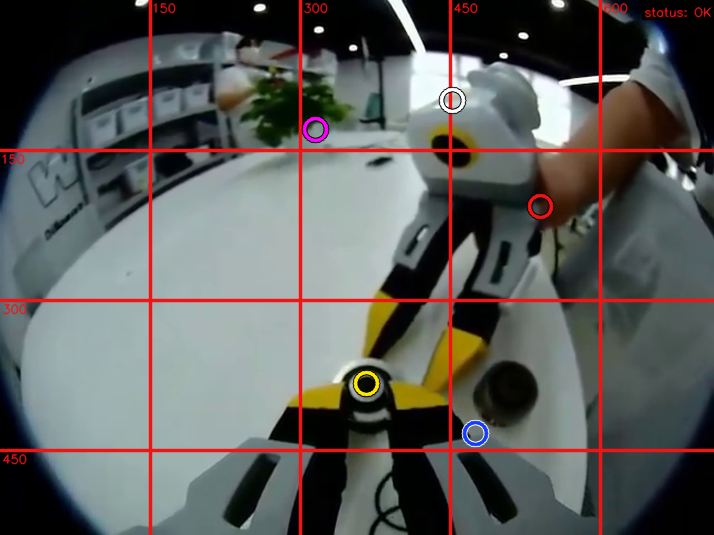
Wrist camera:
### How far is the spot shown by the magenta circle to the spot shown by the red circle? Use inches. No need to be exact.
That's roughly 29 in.

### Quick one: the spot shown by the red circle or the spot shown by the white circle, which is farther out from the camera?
That would be the spot shown by the red circle.

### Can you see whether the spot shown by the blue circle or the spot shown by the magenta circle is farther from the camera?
The spot shown by the magenta circle is the farther one.

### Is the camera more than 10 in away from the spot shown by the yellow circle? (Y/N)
N

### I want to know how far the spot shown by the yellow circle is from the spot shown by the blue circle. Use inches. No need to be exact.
I get 3 in.

